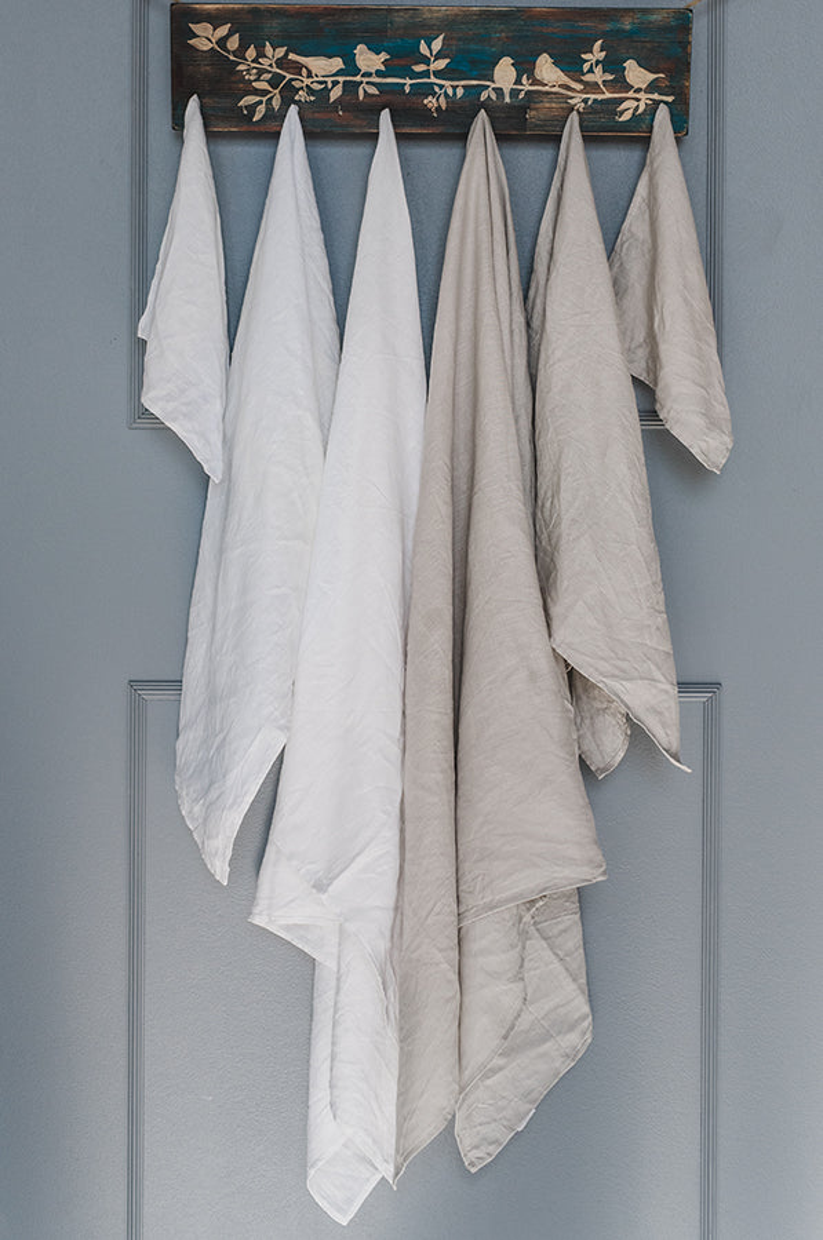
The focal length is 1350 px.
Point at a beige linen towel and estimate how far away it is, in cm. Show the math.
Position in the image: (488, 724)
Endpoints: (480, 120), (488, 1153)
Apparent size = √((488 − 480)² + (1153 − 120)²) = 1033 px
True size ≈ 88.0 cm
Depth = focal length × true size ÷ apparent size = 1350 × 88.0 ÷ 1033 = 115.0 cm
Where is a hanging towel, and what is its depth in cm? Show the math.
Position in the image: (352, 714)
Endpoints: (335, 1218), (385, 110)
Apparent size = √((385 − 335)² + (1218 − 110)²) = 1109 px
True size ≈ 96.1 cm
Depth = focal length × true size ÷ apparent size = 1350 × 96.1 ÷ 1109 = 117.0 cm
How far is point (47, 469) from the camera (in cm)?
128.1
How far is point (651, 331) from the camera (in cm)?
123.1
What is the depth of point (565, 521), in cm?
116.5
